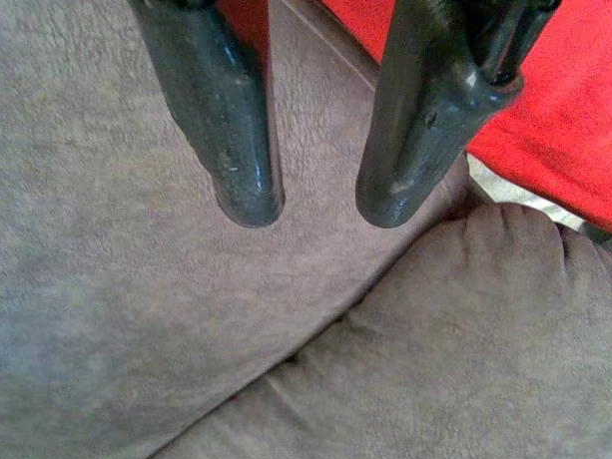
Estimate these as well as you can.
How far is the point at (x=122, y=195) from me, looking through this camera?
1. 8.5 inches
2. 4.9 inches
1. 8.5 inches
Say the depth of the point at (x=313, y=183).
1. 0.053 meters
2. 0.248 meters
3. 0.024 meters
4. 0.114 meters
2. 0.248 meters
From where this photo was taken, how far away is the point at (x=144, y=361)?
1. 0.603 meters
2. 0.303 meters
2. 0.303 meters
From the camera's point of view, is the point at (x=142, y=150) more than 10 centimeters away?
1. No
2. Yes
2. Yes
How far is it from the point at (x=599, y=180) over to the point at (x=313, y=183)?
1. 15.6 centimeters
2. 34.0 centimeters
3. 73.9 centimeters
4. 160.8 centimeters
1. 15.6 centimeters
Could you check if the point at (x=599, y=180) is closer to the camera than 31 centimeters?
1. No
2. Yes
2. Yes
